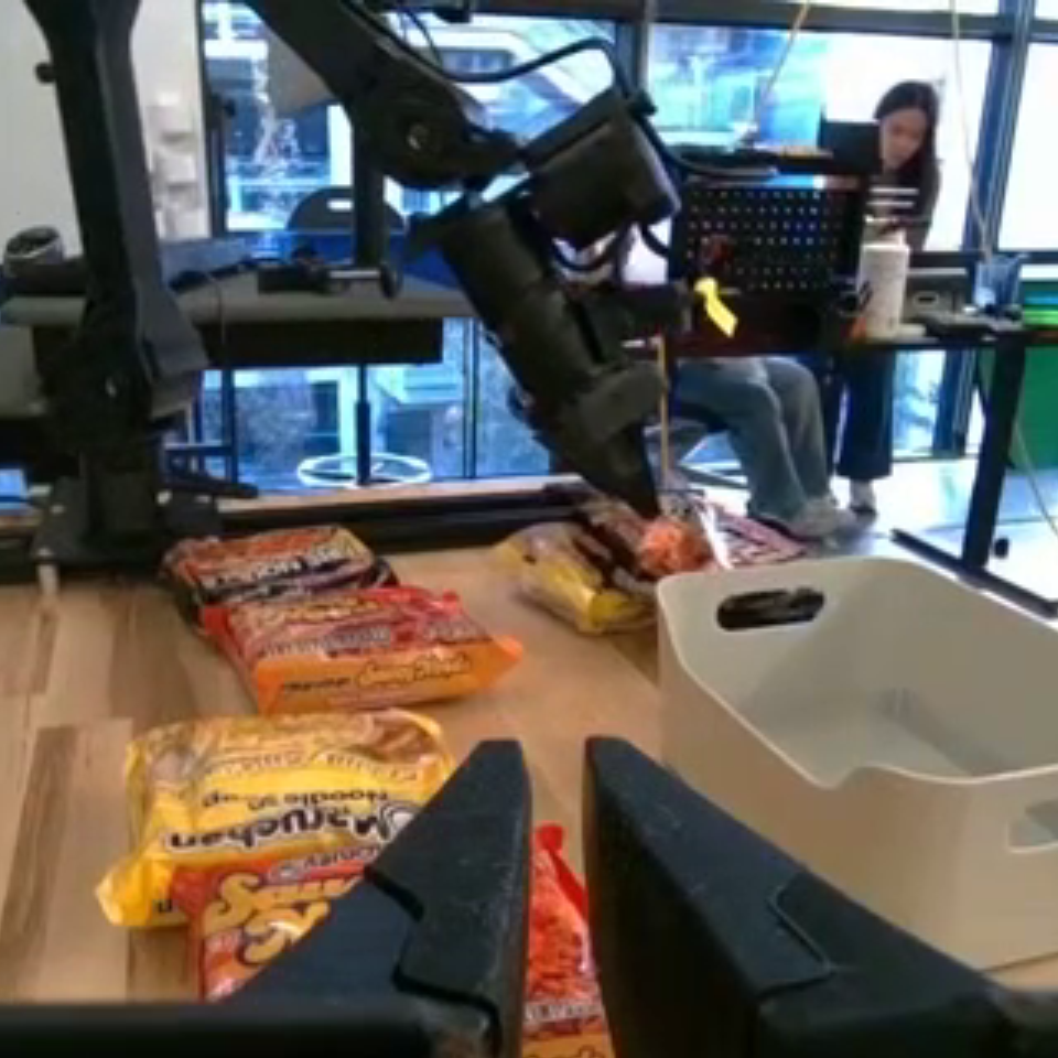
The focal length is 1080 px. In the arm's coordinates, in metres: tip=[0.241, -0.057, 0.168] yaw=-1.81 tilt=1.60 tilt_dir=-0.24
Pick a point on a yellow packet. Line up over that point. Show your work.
Yellow packet: at (269, 788)
Where the gripper would land: below the picture
Offset right in the picture ≈ -0.078 m
Offset up in the picture ≈ 0.244 m
Picture right, in the arm's axes = (cos(yaw), sin(yaw)) = (cos(-1.81), sin(-1.81)) = (-0.237, -0.972)
Picture up, in the arm's axes = (-sin(yaw), cos(yaw)) = (0.972, -0.237)
Move = offset right × picture right + offset up × picture up = -0.078 × (-0.237, -0.972) + 0.244 × (0.972, -0.237) = (0.256, 0.018) m
Goal = tip + move = (0.241, -0.057) + (0.256, 0.018) = (0.497, -0.039) m
Length of the move = √(0.256² + 0.018²) = 0.257 m
Lined up to begin with (within 0.02 m)? 0.257 ≥ 0.02, so no
